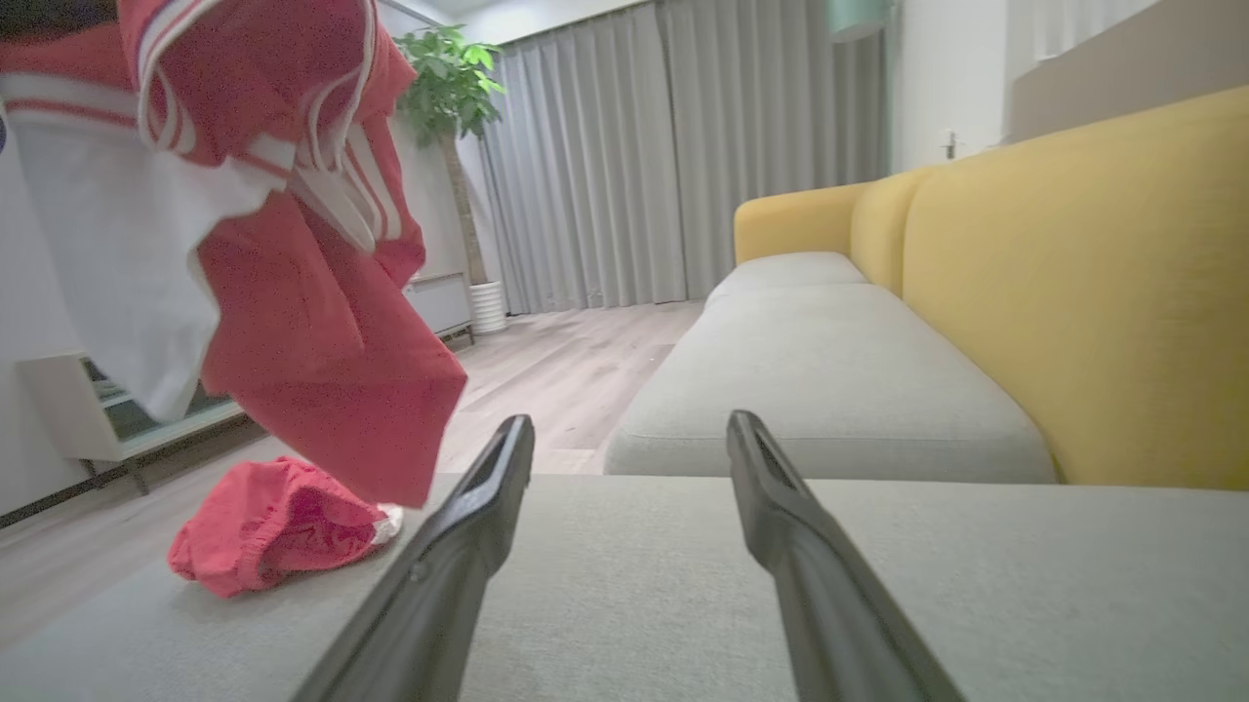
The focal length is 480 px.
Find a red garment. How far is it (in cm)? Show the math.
Pixel: (279, 523)
Edges: (258, 462), (291, 571)
Size in the image = √((291 - 258)² + (571 - 462)²) = 114 px
Actual size ≈ 9.4 cm
Depth = focal length × actual size / size in the image = 480 × 9.4 / 114 = 39.6 cm
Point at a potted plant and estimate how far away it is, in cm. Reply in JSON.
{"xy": [444, 103], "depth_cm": 306.4}
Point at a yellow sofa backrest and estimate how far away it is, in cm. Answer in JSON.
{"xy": [1077, 252], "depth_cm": 53.5}
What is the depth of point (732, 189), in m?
3.52
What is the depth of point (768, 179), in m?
3.44
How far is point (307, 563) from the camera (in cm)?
38.6
